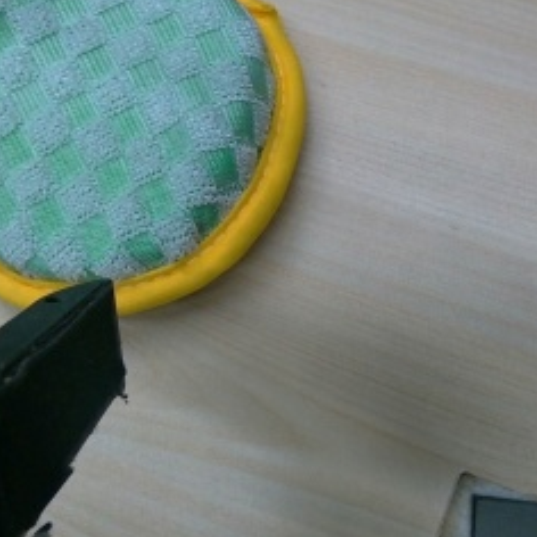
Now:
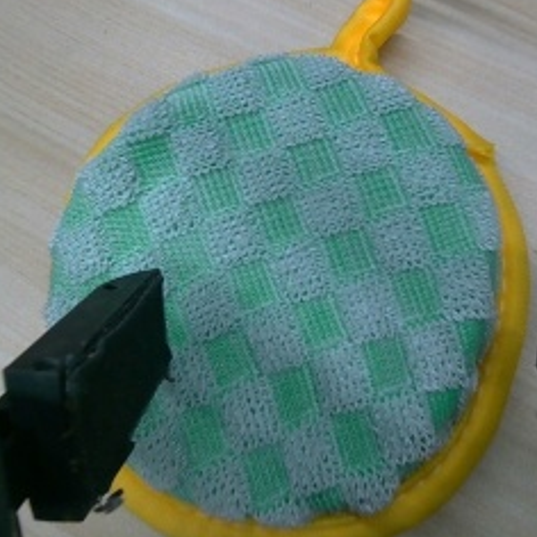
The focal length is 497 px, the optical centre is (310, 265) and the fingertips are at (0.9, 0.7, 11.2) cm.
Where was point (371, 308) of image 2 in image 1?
[163, 106]
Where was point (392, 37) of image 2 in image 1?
out of view
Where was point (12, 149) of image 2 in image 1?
out of view
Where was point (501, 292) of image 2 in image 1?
[276, 89]
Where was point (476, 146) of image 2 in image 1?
[255, 4]
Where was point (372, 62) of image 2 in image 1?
out of view
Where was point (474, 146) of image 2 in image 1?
[253, 4]
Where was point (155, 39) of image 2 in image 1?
out of view
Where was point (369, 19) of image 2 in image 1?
out of view
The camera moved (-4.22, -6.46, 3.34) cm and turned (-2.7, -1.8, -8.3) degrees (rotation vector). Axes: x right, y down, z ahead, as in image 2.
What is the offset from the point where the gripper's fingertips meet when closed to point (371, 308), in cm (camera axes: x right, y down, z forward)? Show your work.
Same point in image 1: (163, 106)
Lens distortion: small
With the camera's turn undone = (163, 106) rotated by (2.7, 1.8, 8.3) degrees = (204, 62)
Parallax in y = 62 - 308 = -246 px
Pixels from centre = 62 - 265 = -203 px
Depth = (focal length * move down - pixels from centre * move ahead) / parallax = (497 * (-6.46) - (-203) * 3.34) / (-246) = (-3210.62 - (-678.02)) / (-246) = -2532.6 / (-246) = 10.3 cm
Right of the camera = (x - centre x) * depth / focal length = (371 - 310) * 10.3 / 497 = 1.3 cm
Down from the camera = (y - centre y) * depth / focal length = (308 - 265) * 10.3 / 497 = 0.9 cm
From the fingertips = (right, down, depth) - fingertips = (1.3, 0.9, 10.3) - (0.9, 0.7, 11.2) = (0.4, 0.2, -0.9) cm
If I closed now, would that point be between the fingertips? yes
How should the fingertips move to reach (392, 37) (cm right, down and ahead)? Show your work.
Same point in image 1: out of view, so can't triangulate
Depth ~ 15.1 cm
Right of the camera = (x - centre x) * depth / focal length = (392 - 310) * 15.1 / 497 = 2.5 cm
Down from the camera = (y - centre y) * depth / focal length = (37 - 265) * 15.1 / 497 = -6.9 cm
From the fingertips = (right, down, depth) - fingertips = (2.5, -6.9, 15.1) - (0.9, 0.7, 11.2) = (1.6, -7.6, 3.9) cm
If I closed now, would that point be between the fingertips? no
